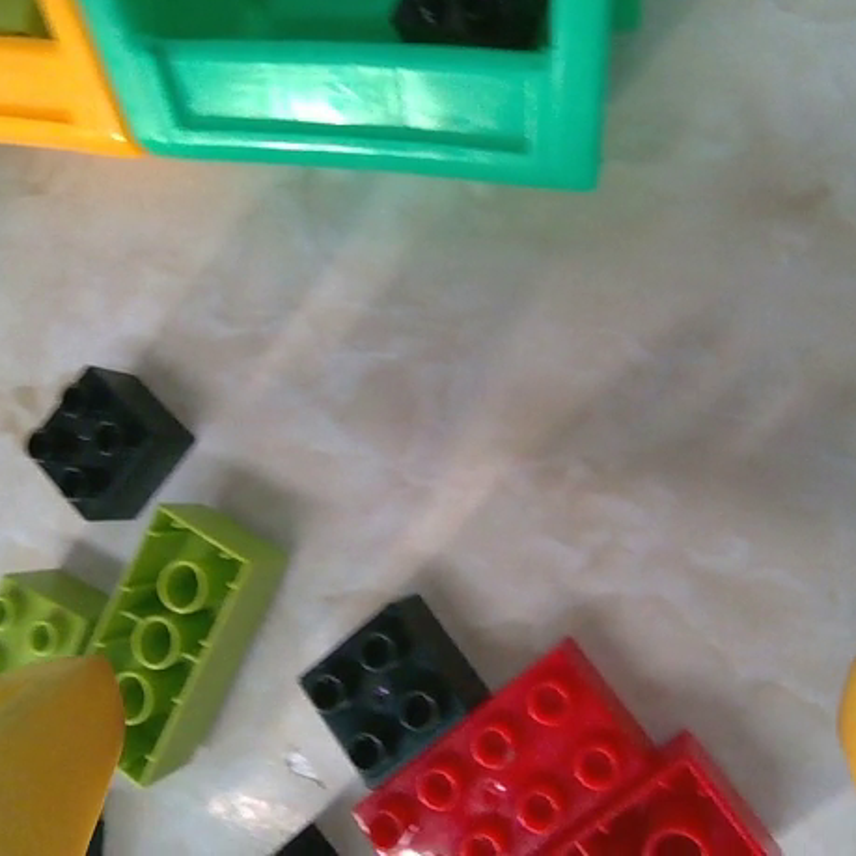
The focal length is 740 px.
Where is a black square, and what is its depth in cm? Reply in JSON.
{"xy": [390, 685], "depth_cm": 17.0}
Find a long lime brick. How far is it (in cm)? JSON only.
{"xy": [179, 633], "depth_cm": 18.5}
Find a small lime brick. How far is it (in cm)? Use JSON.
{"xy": [21, 625], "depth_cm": 19.9}
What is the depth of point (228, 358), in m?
0.214
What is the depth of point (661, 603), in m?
0.176
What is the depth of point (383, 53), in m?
0.159
